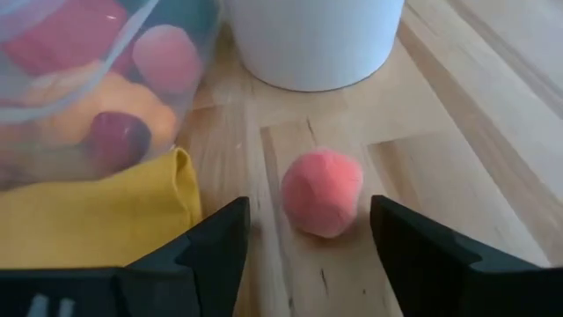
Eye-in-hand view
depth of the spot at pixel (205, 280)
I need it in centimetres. 6.3 cm
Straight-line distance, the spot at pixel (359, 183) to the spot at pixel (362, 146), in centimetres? 3.3 cm
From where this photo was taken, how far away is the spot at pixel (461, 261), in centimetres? 6.0 cm
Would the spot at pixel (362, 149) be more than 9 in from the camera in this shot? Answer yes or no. No
